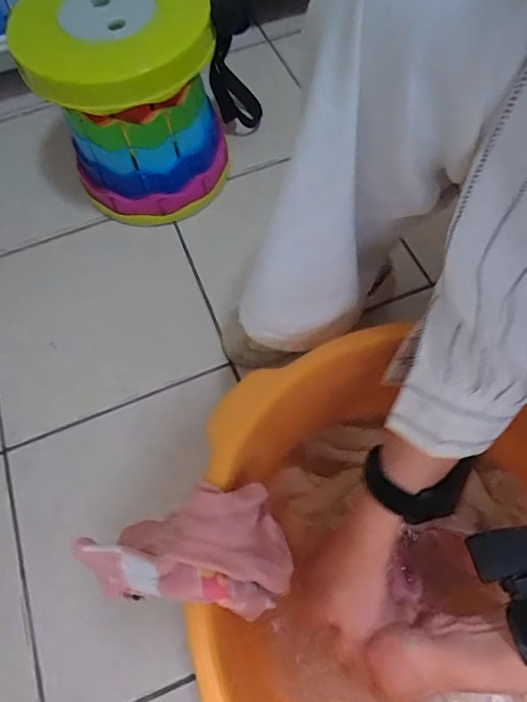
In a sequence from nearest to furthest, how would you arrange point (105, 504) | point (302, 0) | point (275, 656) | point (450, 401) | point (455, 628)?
point (450, 401) → point (455, 628) → point (275, 656) → point (105, 504) → point (302, 0)

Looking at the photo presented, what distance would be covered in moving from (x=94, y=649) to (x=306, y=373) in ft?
1.265

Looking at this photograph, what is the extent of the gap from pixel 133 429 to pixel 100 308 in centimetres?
19.2

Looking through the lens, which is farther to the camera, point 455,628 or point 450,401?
point 455,628

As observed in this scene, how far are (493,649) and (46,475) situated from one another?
1.609ft

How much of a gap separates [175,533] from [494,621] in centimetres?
22.6

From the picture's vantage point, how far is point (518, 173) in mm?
233

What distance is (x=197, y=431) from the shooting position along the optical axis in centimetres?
62.4

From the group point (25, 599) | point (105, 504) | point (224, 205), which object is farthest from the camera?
point (224, 205)

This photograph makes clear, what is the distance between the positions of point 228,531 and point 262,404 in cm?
9.0

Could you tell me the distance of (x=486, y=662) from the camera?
318 mm

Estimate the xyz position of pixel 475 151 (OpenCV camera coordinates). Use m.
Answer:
(0.112, -0.106, 0.246)

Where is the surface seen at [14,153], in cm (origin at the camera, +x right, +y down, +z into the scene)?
(-49.0, -38.8, 89.9)

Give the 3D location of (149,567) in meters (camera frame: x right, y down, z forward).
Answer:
(-0.075, 0.143, 0.323)

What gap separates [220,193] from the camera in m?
0.741

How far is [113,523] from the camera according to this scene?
1.892 feet

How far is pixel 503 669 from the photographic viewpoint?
31.4 cm

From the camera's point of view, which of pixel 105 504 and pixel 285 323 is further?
pixel 105 504

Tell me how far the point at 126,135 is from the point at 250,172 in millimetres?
211

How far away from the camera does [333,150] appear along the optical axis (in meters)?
0.265

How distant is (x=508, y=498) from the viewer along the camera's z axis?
1.636 feet

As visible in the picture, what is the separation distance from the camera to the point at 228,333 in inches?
25.21

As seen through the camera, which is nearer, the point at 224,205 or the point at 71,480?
the point at 71,480
